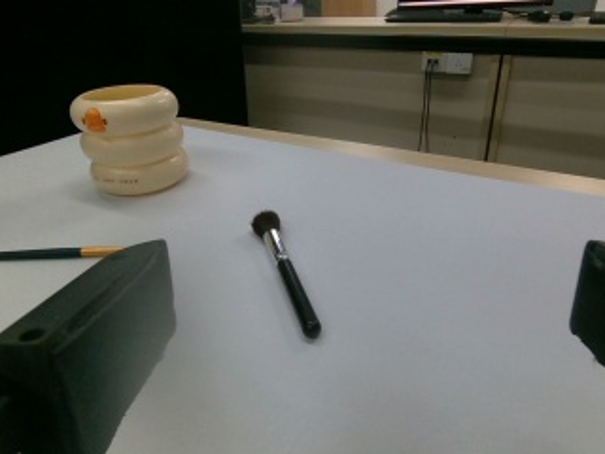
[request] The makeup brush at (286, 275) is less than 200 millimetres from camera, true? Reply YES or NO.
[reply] NO.
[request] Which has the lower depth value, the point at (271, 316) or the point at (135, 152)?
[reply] The point at (271, 316).
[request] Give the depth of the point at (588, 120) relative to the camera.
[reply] 1277 millimetres.
